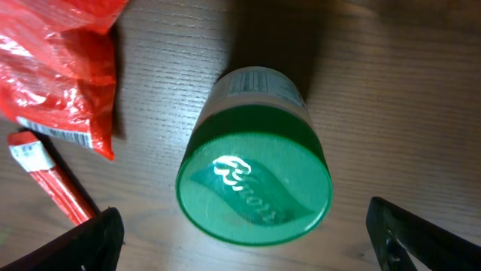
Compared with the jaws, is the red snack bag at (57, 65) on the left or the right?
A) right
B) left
B
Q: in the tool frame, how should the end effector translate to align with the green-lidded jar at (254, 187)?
right 0.007 meters; up 0.010 meters
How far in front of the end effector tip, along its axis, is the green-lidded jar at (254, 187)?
0.010 meters
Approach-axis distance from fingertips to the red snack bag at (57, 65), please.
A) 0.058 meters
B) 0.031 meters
A
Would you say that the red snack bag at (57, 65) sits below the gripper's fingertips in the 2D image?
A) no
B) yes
A
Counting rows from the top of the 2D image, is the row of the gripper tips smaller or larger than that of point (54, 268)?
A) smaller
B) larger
A
